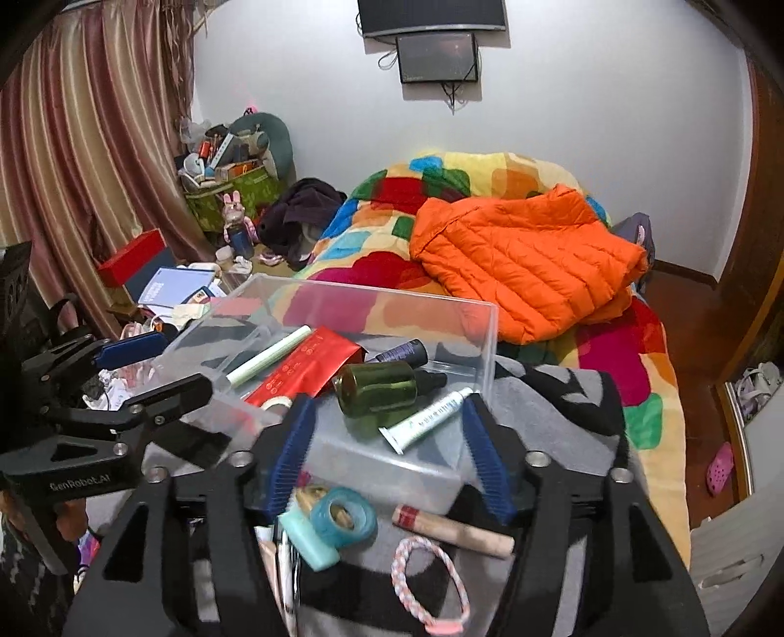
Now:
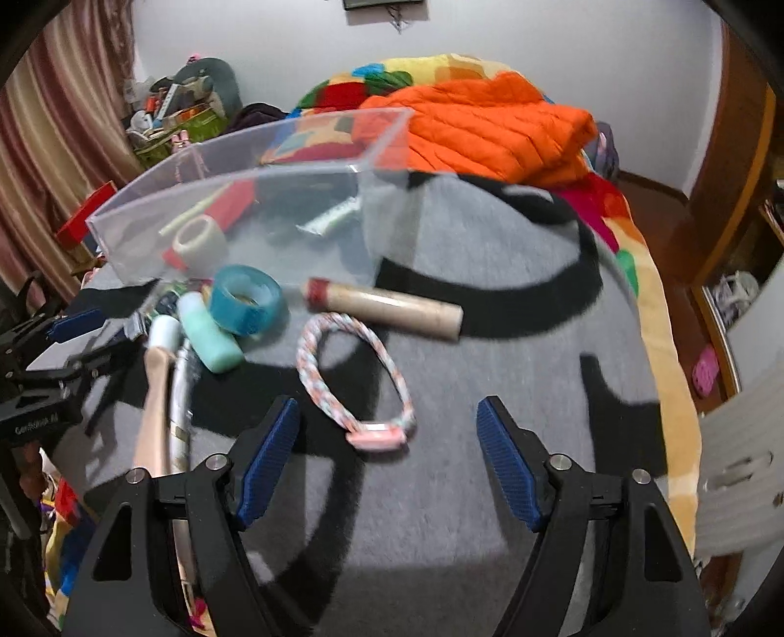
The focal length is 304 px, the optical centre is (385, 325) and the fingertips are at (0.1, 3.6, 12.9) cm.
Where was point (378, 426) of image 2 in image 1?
[446, 622]
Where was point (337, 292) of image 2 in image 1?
[422, 522]
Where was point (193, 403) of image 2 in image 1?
[298, 588]
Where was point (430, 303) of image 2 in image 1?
[491, 534]
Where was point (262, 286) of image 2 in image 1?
[359, 510]
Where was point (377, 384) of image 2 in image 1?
[445, 589]
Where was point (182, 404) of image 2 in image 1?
[289, 589]
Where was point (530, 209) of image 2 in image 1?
[582, 417]
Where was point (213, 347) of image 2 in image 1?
[318, 555]
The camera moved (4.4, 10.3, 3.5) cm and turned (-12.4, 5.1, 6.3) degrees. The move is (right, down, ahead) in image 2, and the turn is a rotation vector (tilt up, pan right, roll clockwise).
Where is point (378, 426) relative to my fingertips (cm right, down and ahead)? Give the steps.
Same point in image 1: (446, 622)
Lens distortion: too large to triangulate
Estimated depth ≈ 11.0 cm
Right of the camera ≈ -0.3 cm
Down from the camera ≈ 3.8 cm
From the fingertips = (right, down, depth) - fingertips = (-0.3, 3.8, 11.0) - (0.1, 3.6, 12.9) = (-0.4, 0.2, -1.9) cm
Between the fingers? yes
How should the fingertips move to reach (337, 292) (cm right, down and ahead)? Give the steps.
Same point in image 1: (422, 522)
Lens distortion: too large to triangulate
Estimated depth ≈ 15.2 cm
Right of the camera = (x - centre x) * depth / focal length = (337 - 385) * 15.2 / 304 = -2.4 cm
Down from the camera = (y - centre y) * depth / focal length = (292 - 325) * 15.2 / 304 = -1.6 cm
From the fingertips = (right, down, depth) - fingertips = (-2.4, -1.6, 15.2) - (0.1, 3.6, 12.9) = (-2.5, -5.2, 2.3) cm
Between the fingers? no
